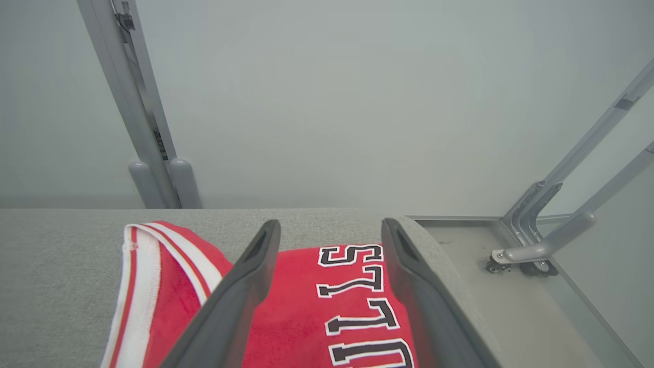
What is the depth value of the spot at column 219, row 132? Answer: 0.52m
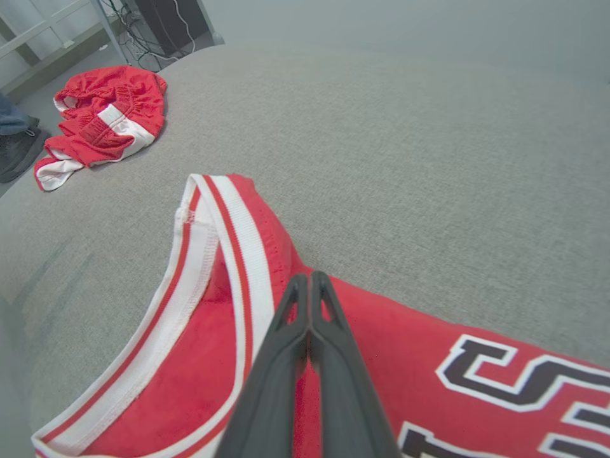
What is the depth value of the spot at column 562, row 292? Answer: 0.15m
